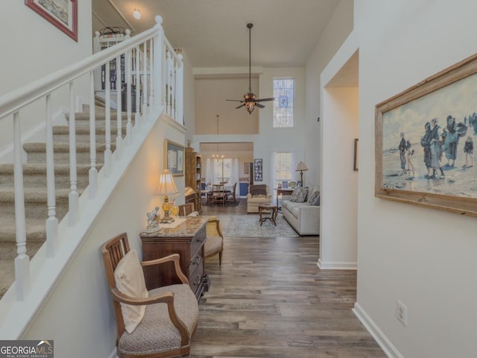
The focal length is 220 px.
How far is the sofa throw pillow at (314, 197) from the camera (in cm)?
513.1
